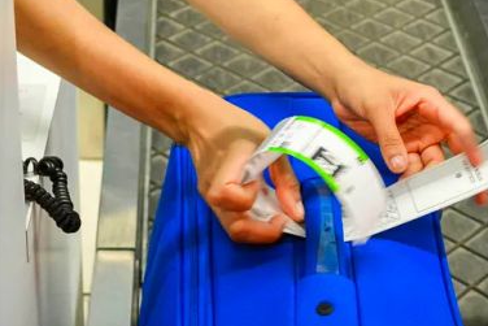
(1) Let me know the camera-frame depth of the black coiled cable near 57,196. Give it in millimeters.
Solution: 1762
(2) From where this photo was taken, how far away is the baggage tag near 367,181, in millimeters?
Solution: 1710
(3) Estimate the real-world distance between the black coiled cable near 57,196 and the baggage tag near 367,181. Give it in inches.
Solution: 11.6
